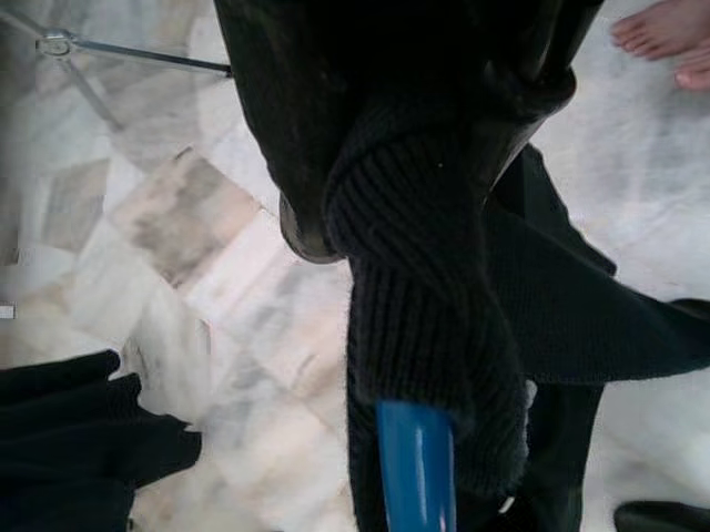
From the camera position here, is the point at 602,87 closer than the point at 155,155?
Yes

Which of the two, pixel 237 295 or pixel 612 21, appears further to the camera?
pixel 237 295

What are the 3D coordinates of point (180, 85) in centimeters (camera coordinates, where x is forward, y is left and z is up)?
(113.0, 44.5, 48.4)

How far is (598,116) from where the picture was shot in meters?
0.753

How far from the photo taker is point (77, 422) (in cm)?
76.3

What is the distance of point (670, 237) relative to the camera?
69.4 cm

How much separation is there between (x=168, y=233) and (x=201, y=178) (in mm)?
163

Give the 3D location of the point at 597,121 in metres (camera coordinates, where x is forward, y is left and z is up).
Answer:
(0.753, -0.415, 0.263)

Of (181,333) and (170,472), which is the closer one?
(170,472)

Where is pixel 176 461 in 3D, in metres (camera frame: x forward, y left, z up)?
(0.823, 0.330, -0.347)

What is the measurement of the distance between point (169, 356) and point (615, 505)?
37.47 inches

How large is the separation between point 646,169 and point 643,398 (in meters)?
0.366

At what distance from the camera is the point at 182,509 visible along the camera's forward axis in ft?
3.322

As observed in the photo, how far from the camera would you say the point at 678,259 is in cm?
68.7

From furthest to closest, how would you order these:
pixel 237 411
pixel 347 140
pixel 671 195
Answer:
1. pixel 237 411
2. pixel 671 195
3. pixel 347 140

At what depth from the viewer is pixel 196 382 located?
3.391ft

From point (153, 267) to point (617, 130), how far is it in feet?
3.430

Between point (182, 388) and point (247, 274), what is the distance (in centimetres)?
32.2

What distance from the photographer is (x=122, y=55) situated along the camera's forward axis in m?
0.954

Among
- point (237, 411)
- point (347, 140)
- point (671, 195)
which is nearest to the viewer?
point (347, 140)

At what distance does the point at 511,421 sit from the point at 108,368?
983 mm

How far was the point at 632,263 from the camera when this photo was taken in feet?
2.334

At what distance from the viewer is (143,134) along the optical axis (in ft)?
3.845
